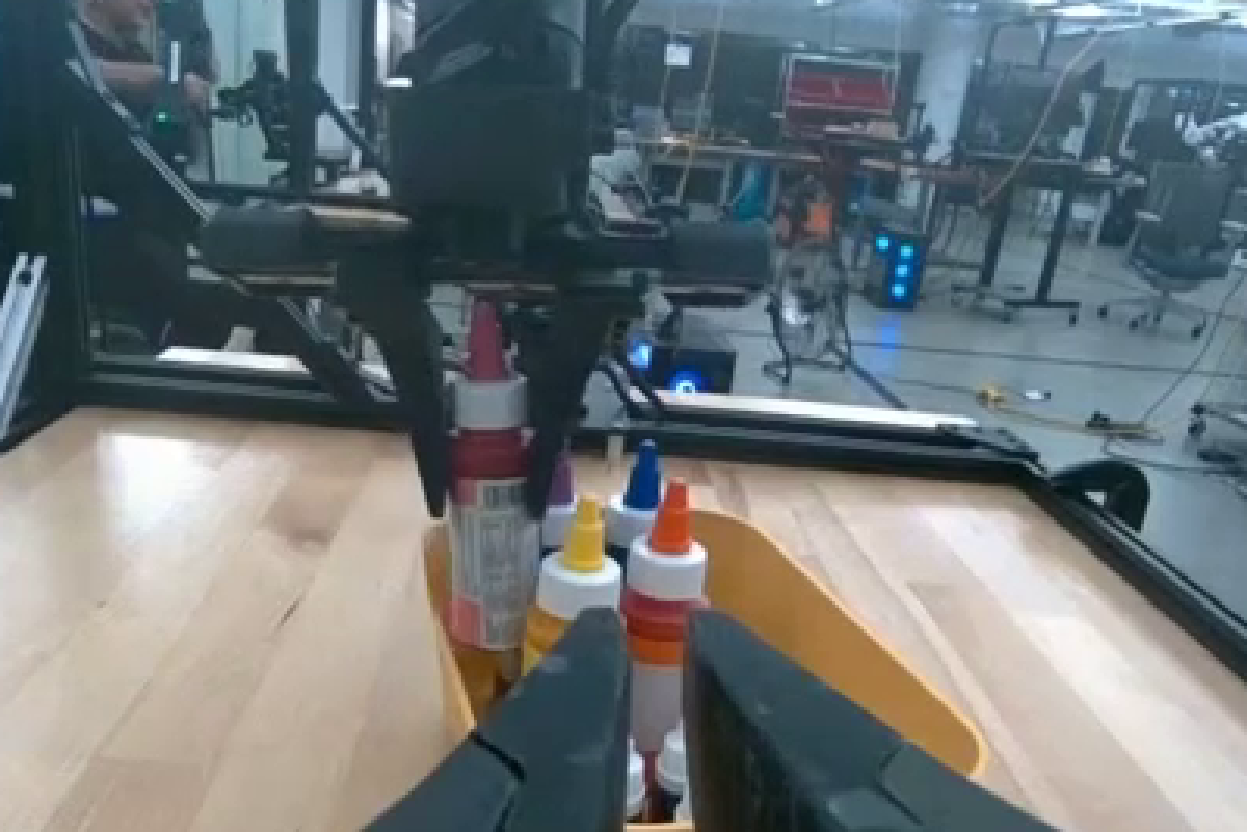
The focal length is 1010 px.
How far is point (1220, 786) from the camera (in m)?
0.417
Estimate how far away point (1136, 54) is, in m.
4.255
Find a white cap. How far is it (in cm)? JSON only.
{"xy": [665, 574], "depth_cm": 32.6}
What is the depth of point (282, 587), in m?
0.515
